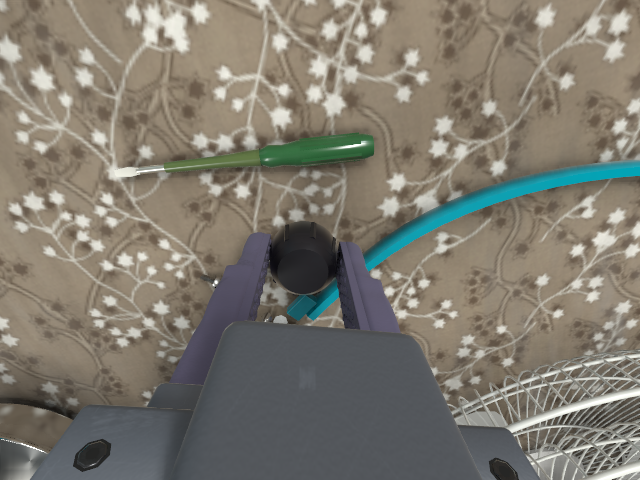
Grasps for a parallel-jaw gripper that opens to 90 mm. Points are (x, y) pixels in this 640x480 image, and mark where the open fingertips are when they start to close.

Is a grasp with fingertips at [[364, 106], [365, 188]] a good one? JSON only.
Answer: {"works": false, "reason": "off_balance"}

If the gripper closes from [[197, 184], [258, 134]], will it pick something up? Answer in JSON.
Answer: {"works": false, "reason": "slips"}

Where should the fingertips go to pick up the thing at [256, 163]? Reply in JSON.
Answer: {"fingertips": [[240, 127], [248, 184]]}

